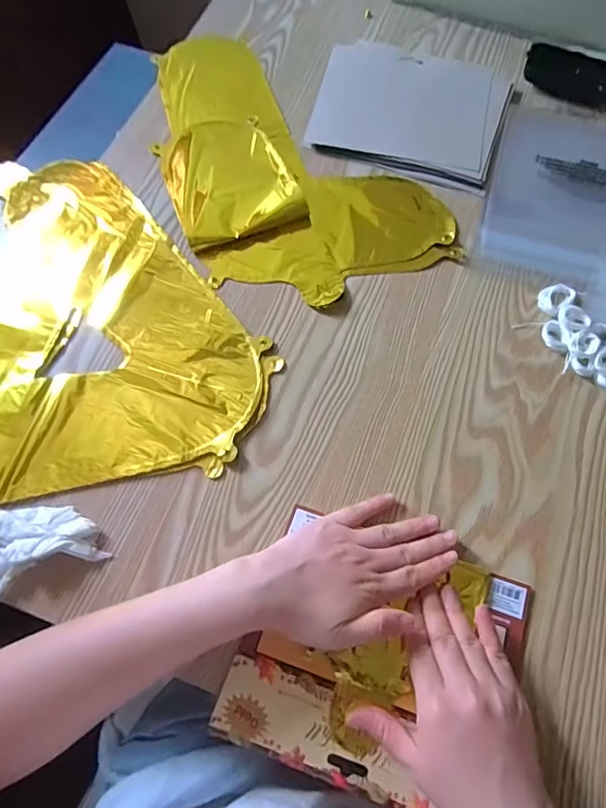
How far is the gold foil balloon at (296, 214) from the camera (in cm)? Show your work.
Edges: (158, 56), (425, 269)
True size ≈ 37.0 cm
Apparent size = sqrt((425 - 158)^2 + (269 - 56)^2) = 342 px
Focal length ≈ 490 px
Distance from the camera = focal length * true size / apparent size = 490 * 37.0 / 342 = 53.0 cm
